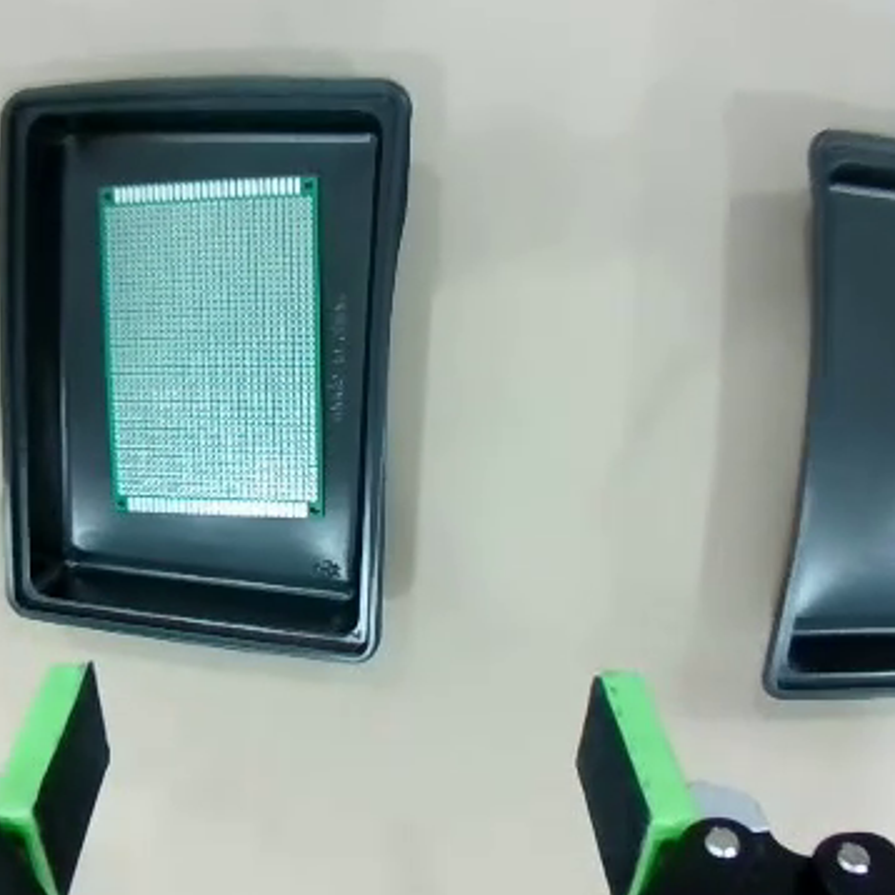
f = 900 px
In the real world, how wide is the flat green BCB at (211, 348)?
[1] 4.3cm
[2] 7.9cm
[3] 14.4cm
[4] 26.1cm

[2] 7.9cm

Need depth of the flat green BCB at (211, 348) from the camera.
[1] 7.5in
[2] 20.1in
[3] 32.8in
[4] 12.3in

[4] 12.3in

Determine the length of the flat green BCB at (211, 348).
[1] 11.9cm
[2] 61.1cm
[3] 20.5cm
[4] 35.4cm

[1] 11.9cm

